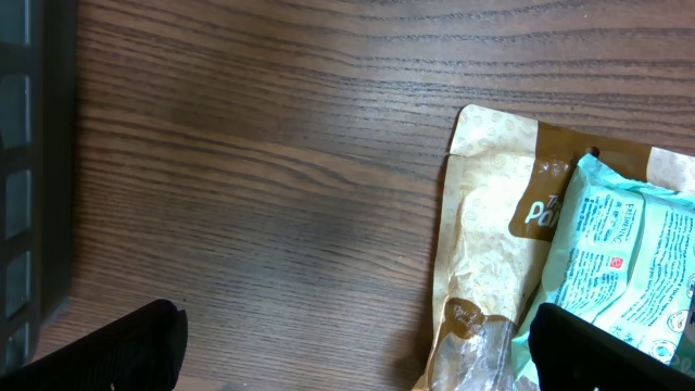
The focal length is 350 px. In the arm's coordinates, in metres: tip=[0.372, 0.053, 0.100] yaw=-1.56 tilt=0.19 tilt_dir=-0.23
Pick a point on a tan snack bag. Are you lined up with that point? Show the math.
Tan snack bag: at (515, 156)
Going straight down, the gripper lands at: (338, 205)
Offset right in the picture ≈ 0.094 m
Offset up in the picture ≈ 0.029 m
Picture right, in the arm's axes = (cos(yaw), sin(yaw)) = (cos(-1.56), sin(-1.56)) = (0.011, -1.000)
Picture up, in the arm's axes = (-sin(yaw), cos(yaw)) = (1.000, 0.011)
Move = offset right × picture right + offset up × picture up = 0.094 × (0.011, -1.000) + 0.029 × (1.000, 0.011) = (0.030, -0.094) m
New position = tip + move = (0.372, 0.053) + (0.030, -0.094) = (0.402, -0.041) m
Distance to move = √(0.030² + (-0.094)²) = 0.099 m
Lined up (within 0.02 m)? 0.099 ≥ 0.02, so no
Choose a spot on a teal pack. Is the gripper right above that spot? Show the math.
Teal pack: at (619, 270)
Going straight down, the gripper lands at: (338, 205)
Offset right in the picture ≈ 0.140 m
Offset up in the picture ≈ -0.024 m
Picture right, in the arm's axes = (cos(yaw), sin(yaw)) = (cos(-1.56), sin(-1.56)) = (0.011, -1.000)
Picture up, in the arm's axes = (-sin(yaw), cos(yaw)) = (1.000, 0.011)
Move = offset right × picture right + offset up × picture up = 0.140 × (0.011, -1.000) + (-0.024) × (1.000, 0.011) = (-0.022, -0.140) m
New position = tip + move = (0.372, 0.053) + (-0.022, -0.140) = (0.350, -0.087) m
Distance to move = √((-0.022)² + (-0.140)²) = 0.142 m
Lined up (within 0.02 m)? 0.142 ≥ 0.02, so no
